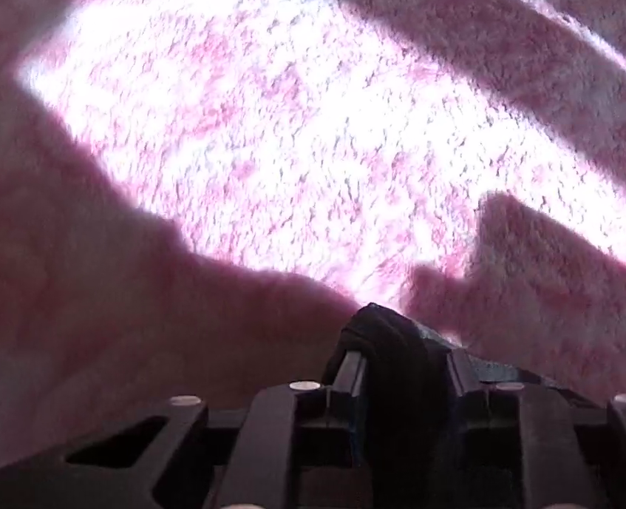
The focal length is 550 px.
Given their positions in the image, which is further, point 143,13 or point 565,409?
point 143,13

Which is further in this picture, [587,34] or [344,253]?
[587,34]

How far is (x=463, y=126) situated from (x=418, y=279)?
0.08m

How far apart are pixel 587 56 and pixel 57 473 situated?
31.9 centimetres

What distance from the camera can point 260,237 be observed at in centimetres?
21.9

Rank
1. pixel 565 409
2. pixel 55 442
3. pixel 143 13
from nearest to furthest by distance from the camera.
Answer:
1. pixel 565 409
2. pixel 55 442
3. pixel 143 13

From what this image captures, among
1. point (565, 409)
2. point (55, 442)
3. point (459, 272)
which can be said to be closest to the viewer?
point (565, 409)

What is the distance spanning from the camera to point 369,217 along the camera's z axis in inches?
8.84

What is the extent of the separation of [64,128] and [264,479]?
0.21 meters

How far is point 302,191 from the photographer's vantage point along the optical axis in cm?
22.7

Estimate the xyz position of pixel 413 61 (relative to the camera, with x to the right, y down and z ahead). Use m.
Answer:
(0.048, -0.096, 0.261)

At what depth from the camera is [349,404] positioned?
0.340 feet

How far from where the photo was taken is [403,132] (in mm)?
243

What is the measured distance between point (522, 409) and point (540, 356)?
4.98 inches

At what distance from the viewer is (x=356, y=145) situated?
0.24m

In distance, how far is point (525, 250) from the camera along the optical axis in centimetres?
22.2

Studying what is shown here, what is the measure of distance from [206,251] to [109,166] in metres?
0.06

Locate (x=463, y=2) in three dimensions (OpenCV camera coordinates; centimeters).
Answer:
(8.2, -14.3, 28.4)

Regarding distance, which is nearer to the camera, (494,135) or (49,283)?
(49,283)

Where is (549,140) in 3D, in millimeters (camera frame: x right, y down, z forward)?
(114, -55, 248)

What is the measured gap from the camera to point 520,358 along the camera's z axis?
0.665 ft

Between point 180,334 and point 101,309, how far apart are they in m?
0.03

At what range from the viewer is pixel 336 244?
220 millimetres
